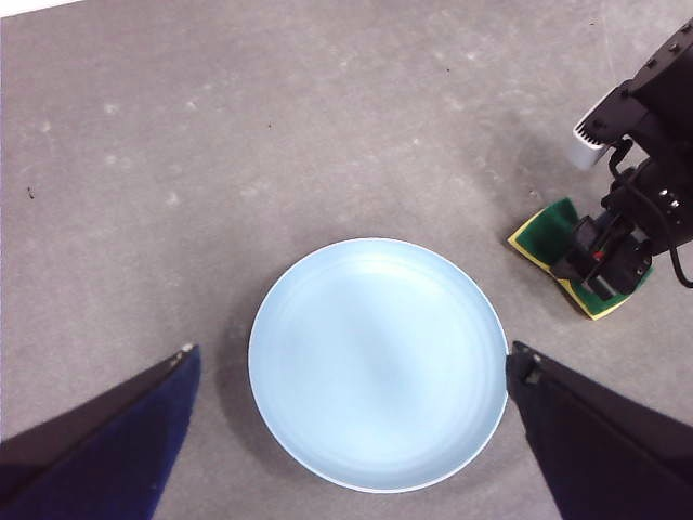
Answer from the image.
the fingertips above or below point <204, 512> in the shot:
above
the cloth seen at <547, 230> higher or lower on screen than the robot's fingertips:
higher
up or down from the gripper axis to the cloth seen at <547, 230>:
down
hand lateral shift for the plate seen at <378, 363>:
2cm to the right
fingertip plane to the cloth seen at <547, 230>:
30cm
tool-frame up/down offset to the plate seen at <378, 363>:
14cm down
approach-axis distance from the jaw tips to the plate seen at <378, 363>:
22cm
